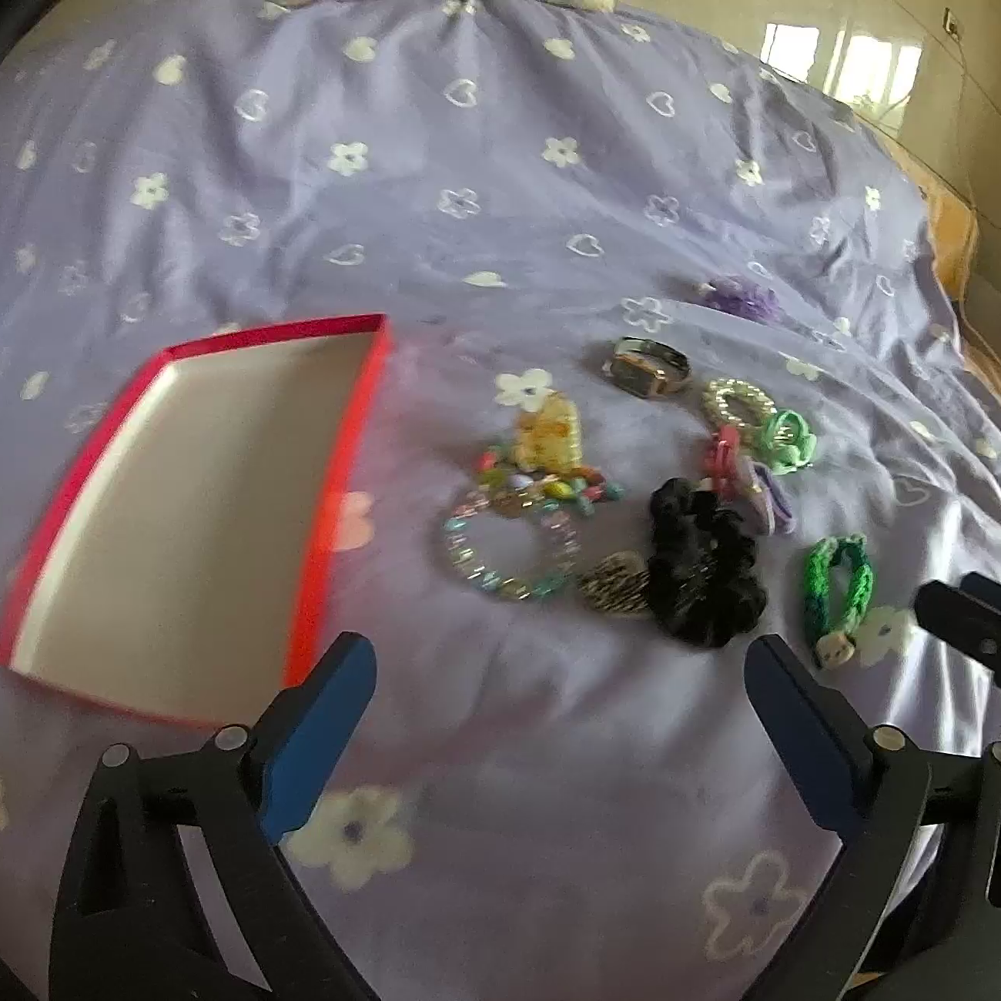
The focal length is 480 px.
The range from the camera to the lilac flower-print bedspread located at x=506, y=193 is 17.5 in.
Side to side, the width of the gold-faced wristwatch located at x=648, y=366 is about 2.2 in.
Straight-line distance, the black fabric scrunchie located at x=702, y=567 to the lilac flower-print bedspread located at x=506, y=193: 18.3 in.
